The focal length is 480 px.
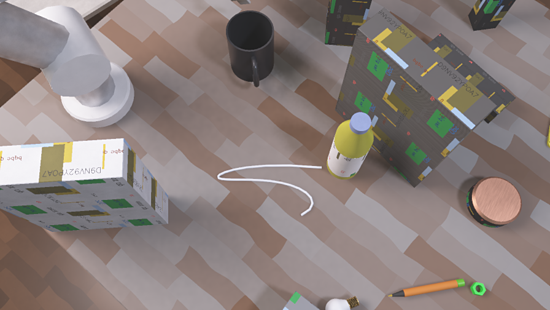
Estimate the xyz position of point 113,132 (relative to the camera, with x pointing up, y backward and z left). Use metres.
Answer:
(0.042, -0.901, 0.302)

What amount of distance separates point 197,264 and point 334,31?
50.1 centimetres

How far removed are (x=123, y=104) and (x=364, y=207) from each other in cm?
47.7

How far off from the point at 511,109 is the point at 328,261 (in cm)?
46.1

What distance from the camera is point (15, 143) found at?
0.893m

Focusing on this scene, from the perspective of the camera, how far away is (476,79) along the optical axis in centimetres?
89.5

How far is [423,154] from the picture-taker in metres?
0.759

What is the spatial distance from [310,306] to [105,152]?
0.373m

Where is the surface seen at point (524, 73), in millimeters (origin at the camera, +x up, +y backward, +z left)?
(160, -948, -491)

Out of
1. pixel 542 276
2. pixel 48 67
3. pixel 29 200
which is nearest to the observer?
pixel 29 200

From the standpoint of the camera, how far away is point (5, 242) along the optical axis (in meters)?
1.720

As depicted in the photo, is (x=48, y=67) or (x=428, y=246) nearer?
(x=48, y=67)

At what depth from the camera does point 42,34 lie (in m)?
0.683

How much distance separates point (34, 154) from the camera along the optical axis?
1.951 ft

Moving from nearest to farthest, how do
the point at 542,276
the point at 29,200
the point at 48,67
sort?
the point at 29,200 < the point at 48,67 < the point at 542,276

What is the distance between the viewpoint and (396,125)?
30.08 inches

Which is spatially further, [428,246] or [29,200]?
[428,246]

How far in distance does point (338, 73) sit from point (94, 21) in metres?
1.468

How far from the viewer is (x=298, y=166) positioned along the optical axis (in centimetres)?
87.6

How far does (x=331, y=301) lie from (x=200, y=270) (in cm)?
22.5

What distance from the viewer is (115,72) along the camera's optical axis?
0.905m

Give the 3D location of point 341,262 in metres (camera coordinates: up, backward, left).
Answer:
(-0.184, -0.821, -0.114)

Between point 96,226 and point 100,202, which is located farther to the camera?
point 96,226
